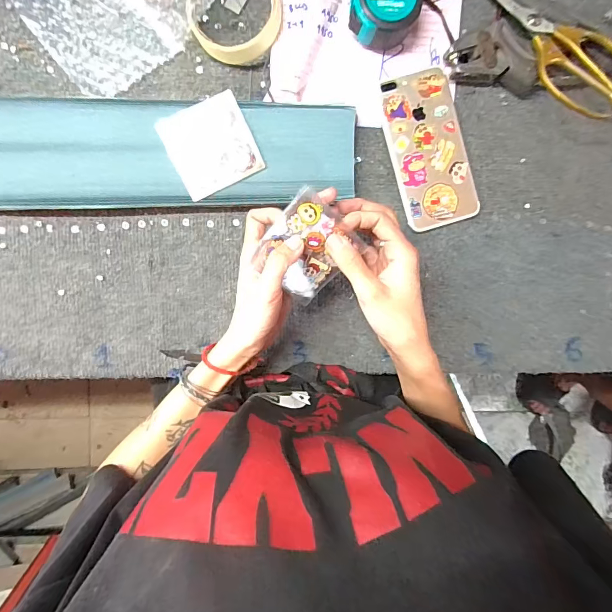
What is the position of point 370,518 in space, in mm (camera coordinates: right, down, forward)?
(32, 106, 201)

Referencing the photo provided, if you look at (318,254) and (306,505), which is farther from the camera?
(318,254)

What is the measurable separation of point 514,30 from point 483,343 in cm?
31.1

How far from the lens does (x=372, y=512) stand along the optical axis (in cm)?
20.3

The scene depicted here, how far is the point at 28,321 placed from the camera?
36.6 cm

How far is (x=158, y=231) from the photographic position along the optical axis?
1.217 feet

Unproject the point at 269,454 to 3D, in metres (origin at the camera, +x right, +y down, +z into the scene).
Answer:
(-0.021, 0.082, 0.218)

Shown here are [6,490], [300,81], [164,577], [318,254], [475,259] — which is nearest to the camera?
[164,577]

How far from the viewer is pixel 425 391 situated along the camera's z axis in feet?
1.064

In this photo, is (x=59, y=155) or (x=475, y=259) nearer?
(x=59, y=155)

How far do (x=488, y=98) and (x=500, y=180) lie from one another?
8.4cm

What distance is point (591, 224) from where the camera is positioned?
1.389 feet

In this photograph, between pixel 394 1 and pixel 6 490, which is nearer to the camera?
pixel 394 1

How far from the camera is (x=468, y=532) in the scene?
7.80 inches

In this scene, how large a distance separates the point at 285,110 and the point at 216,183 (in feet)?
0.314

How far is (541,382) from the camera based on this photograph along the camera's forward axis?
1.427 metres

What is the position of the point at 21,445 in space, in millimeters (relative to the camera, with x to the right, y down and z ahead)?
(-948, 459, 1243)

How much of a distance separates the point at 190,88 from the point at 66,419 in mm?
1268

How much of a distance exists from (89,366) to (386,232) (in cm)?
31.6

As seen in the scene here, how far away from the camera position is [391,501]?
0.207 m

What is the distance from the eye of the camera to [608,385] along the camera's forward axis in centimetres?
107.9

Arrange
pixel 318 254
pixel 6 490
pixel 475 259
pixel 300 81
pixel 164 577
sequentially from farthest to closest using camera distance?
pixel 6 490, pixel 475 259, pixel 300 81, pixel 318 254, pixel 164 577

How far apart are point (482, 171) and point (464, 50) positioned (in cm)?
11.8
